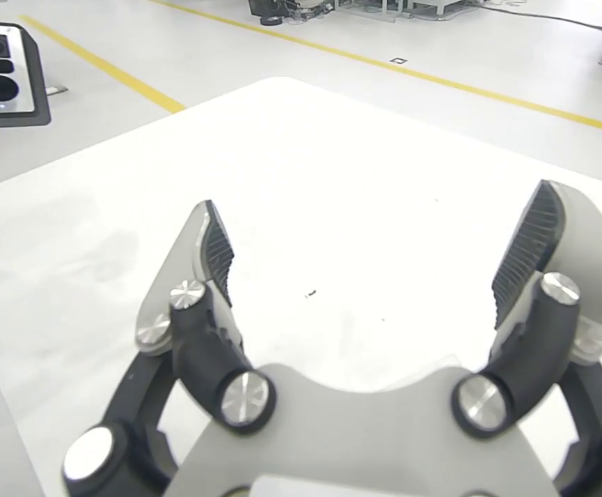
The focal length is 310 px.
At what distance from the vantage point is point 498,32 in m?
2.532

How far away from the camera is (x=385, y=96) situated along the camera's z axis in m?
1.947

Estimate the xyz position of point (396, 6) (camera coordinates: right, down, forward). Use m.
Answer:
(1.145, -2.985, 3.164)

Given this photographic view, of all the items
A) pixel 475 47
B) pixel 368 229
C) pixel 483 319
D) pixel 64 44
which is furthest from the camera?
pixel 64 44

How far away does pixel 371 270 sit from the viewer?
35.0cm

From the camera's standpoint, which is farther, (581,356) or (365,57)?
(365,57)

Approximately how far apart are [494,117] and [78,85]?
118.05 inches

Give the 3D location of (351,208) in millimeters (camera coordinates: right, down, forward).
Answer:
(70, -56, 413)

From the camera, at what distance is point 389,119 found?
1.772 ft

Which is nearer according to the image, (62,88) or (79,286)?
(79,286)

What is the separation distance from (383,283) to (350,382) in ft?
0.326

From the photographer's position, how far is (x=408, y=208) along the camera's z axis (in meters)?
0.396

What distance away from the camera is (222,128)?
0.587 metres

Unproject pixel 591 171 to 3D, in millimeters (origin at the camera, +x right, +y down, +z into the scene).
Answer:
(1447, -356, 1241)

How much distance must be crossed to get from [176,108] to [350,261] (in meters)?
2.154

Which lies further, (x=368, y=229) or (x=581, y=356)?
(x=368, y=229)

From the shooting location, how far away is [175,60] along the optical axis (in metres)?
2.679

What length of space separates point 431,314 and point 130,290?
312mm

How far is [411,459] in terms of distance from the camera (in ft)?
0.189

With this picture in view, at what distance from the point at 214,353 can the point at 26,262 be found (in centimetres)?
44.7

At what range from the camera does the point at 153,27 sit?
3.363m

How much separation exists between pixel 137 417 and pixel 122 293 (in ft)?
1.088

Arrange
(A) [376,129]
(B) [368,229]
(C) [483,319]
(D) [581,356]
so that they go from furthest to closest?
(A) [376,129], (B) [368,229], (C) [483,319], (D) [581,356]
